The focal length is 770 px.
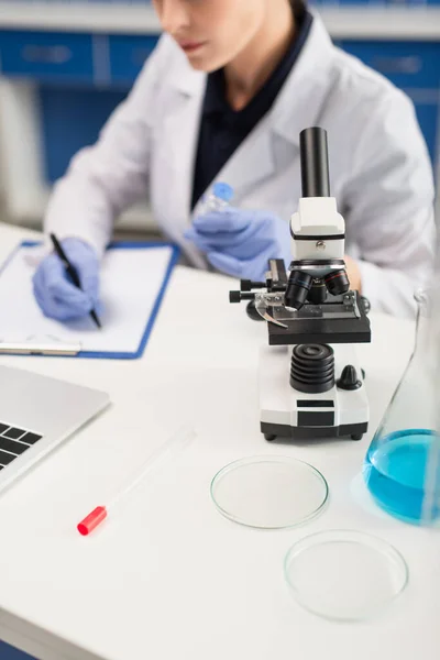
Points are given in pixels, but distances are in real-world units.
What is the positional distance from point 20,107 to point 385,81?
234 cm

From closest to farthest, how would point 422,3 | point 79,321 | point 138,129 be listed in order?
point 79,321, point 138,129, point 422,3

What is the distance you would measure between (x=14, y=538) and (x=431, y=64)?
101 inches

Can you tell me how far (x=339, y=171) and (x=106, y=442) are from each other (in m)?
0.76

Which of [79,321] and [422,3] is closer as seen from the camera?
[79,321]

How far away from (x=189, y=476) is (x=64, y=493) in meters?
0.12

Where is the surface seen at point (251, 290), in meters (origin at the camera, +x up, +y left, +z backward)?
(0.04, -0.03, -0.84)

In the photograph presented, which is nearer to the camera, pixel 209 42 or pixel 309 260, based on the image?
pixel 309 260

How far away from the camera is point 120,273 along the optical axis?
1295 millimetres

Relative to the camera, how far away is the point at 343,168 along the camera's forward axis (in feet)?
4.53

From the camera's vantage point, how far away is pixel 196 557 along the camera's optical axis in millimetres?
668

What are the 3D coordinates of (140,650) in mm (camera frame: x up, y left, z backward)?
(-241, 60, -579)

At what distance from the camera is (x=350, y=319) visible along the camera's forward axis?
0.78m

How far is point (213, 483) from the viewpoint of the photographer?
76 centimetres

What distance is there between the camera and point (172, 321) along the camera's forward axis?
1.11m

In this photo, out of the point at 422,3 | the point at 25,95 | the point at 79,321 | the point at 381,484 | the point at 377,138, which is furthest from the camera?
the point at 25,95

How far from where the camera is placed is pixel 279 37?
4.62 feet

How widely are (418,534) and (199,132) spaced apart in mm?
1026

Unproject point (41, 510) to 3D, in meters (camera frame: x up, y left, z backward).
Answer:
(-0.17, 0.17, -0.73)

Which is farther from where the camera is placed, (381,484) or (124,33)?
(124,33)

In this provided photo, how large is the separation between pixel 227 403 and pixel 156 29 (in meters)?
2.34

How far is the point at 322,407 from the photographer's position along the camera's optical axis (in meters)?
0.80

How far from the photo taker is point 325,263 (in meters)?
0.75
